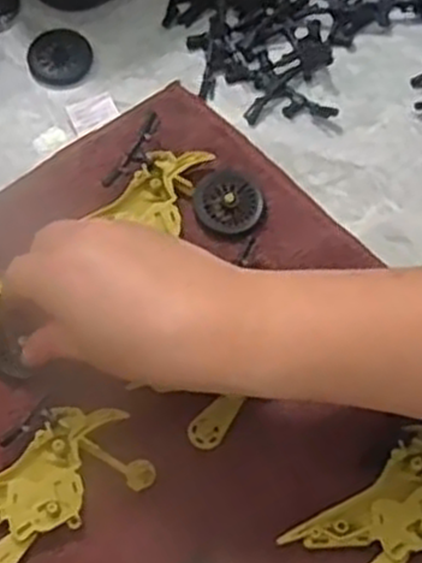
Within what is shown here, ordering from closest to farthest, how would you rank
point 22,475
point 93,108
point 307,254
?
point 22,475
point 307,254
point 93,108

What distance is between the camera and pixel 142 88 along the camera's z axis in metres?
0.520

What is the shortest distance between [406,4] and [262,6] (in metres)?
0.089

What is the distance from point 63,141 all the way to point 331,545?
0.265 meters

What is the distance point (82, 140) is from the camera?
491 mm

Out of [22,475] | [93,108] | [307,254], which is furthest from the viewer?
[93,108]

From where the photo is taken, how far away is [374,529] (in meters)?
0.395

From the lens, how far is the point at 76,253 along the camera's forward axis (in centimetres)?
36.0

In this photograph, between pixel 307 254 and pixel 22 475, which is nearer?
pixel 22 475

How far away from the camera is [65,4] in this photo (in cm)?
53.9

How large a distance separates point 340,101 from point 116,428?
0.791 ft

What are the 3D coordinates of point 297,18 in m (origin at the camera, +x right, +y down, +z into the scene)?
(0.051, -0.159, 0.544)

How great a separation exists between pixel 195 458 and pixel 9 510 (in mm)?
91

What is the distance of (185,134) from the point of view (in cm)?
49.2

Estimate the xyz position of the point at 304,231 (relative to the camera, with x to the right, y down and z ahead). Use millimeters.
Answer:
(49, -26, 473)

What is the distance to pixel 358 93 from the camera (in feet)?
1.729

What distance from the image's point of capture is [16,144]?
19.45 inches

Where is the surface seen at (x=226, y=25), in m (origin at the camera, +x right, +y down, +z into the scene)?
(0.008, -0.155, 0.539)

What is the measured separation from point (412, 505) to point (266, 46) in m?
0.284

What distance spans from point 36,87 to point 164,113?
8.0cm

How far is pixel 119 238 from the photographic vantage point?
365mm

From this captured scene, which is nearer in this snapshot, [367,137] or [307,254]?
[307,254]

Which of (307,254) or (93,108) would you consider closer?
(307,254)
